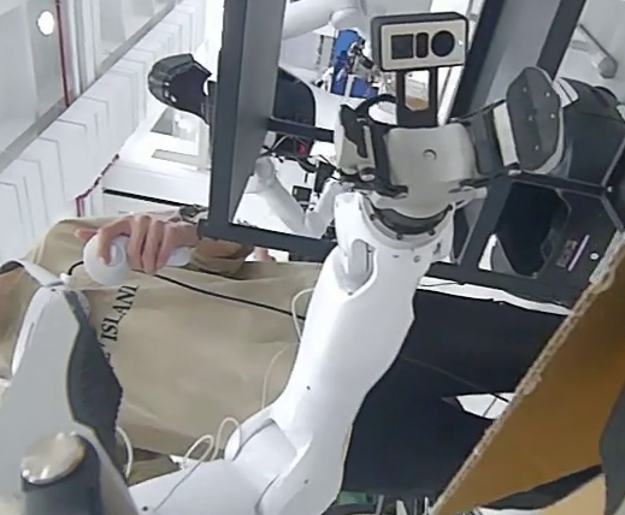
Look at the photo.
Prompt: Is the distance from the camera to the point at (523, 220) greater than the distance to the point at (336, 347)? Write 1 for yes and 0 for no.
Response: 1

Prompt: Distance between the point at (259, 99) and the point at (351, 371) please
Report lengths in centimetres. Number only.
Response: 37.3

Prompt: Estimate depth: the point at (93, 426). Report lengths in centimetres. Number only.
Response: 9.6

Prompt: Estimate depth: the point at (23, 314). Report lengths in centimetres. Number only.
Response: 95.3

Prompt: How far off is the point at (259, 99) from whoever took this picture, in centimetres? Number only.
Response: 73.8

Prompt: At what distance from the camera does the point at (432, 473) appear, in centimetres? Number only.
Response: 87.8

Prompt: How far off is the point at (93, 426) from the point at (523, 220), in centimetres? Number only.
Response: 145.5

